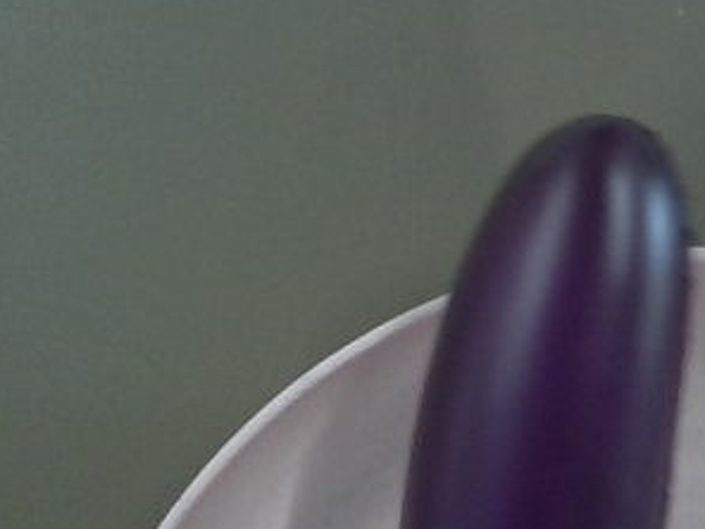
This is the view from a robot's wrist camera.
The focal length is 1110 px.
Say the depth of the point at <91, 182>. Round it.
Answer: ~25 cm
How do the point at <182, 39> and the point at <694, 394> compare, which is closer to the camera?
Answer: The point at <694, 394>
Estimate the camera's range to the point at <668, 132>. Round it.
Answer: ~23 cm
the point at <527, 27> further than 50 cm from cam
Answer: No
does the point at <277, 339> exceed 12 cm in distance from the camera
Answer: Yes
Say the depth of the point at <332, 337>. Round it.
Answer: ~24 cm
